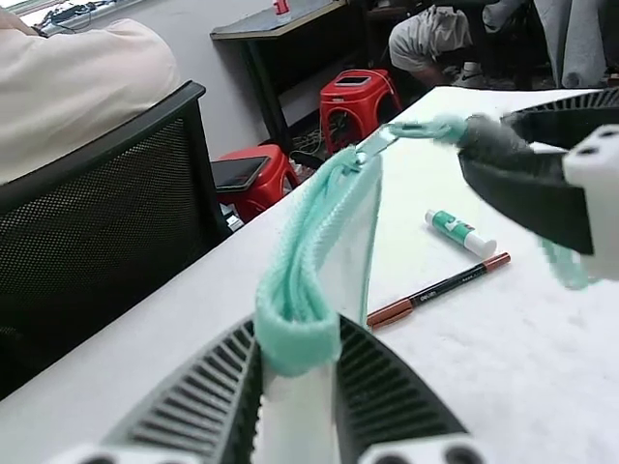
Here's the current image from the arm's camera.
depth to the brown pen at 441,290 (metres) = 0.380
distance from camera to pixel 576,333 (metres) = 0.309
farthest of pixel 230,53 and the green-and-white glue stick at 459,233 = pixel 230,53
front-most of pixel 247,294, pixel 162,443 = pixel 162,443
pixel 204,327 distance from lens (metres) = 0.458
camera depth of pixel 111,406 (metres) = 0.420
